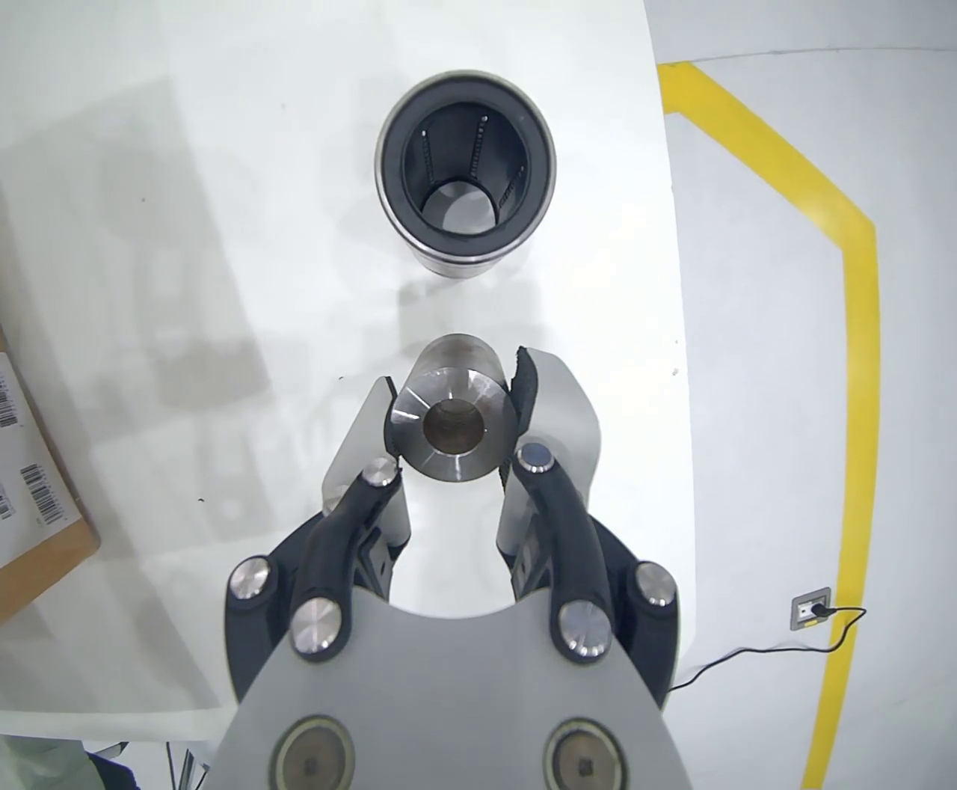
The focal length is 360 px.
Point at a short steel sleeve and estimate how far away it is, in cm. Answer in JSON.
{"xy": [451, 429], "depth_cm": 10.5}
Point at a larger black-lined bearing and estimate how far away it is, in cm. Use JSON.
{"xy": [465, 201], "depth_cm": 16.3}
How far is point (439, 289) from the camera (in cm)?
17.1
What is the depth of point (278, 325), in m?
0.17
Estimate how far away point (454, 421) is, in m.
0.10
